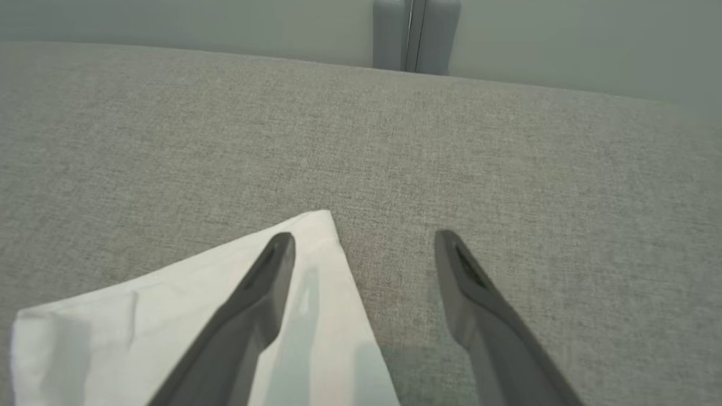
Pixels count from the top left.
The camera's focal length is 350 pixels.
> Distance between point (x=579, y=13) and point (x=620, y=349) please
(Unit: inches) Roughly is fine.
17
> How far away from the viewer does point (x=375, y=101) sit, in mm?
194
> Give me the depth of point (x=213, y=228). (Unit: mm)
146
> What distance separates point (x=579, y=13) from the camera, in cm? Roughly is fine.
41
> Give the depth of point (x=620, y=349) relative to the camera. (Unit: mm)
127
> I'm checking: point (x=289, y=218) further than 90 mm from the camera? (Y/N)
Y
